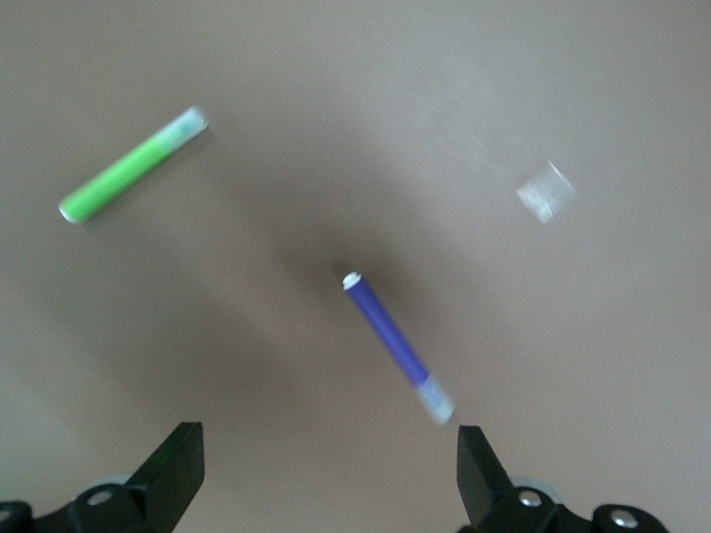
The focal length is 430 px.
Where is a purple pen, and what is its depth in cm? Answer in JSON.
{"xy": [397, 345], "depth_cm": 32.3}
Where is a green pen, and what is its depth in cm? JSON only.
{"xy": [132, 166], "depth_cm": 31.0}
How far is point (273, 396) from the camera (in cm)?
34.9
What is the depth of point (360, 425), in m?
0.346
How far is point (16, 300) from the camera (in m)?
0.353
